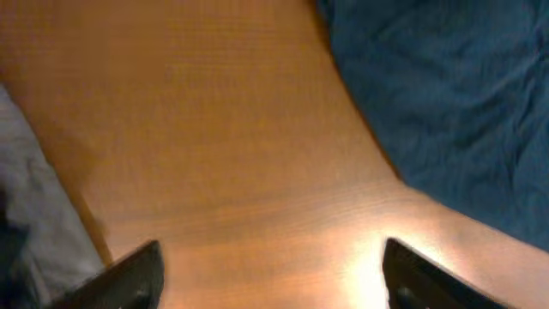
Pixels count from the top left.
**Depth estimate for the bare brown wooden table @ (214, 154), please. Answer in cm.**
28.0cm

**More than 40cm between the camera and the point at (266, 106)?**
Nope

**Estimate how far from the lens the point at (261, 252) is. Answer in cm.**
29.8cm

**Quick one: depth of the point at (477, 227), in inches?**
13.5in

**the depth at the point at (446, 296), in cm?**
6.0cm

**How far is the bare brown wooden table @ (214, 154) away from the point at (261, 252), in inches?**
4.5in

